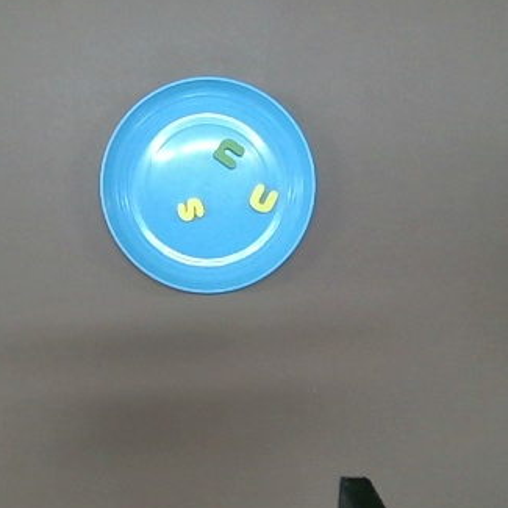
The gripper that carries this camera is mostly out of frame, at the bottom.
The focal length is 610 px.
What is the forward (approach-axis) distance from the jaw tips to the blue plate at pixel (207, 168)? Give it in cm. Roughly 42.0 centimetres.
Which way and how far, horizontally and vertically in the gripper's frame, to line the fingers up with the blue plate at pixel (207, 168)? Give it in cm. Move 1.6 centimetres to the right and 11.4 centimetres up.
